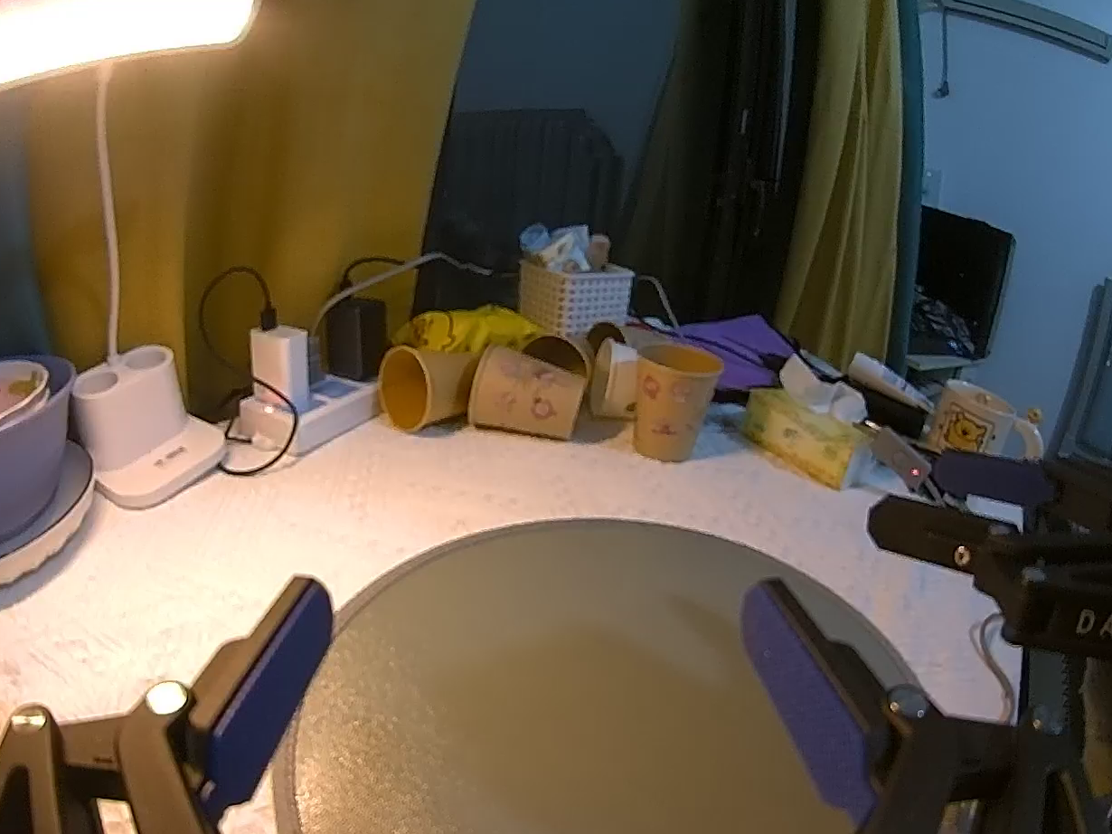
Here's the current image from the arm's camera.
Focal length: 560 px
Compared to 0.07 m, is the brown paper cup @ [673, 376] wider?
No.

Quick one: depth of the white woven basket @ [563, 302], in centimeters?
It's 55.5 cm away.

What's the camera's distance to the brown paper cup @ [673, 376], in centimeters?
The camera is 40.4 cm from the brown paper cup @ [673, 376].

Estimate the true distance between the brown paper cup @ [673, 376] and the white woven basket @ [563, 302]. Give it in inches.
About 7.6 in.

